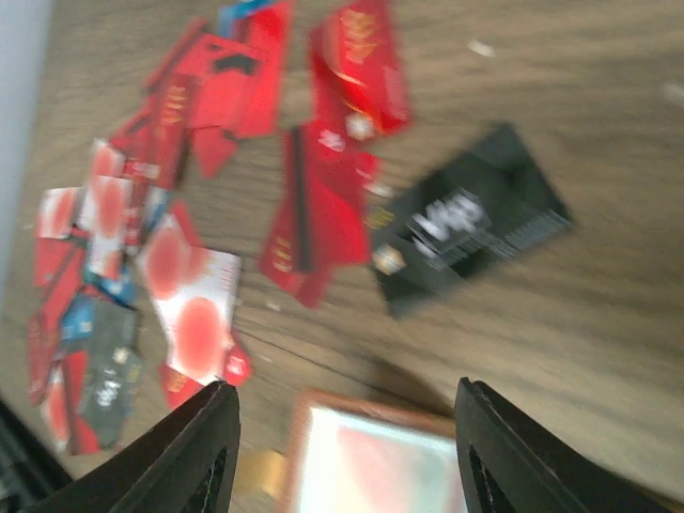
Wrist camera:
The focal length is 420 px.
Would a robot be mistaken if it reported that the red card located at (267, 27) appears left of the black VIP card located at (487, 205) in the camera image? No
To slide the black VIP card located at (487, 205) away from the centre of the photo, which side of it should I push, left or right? Left
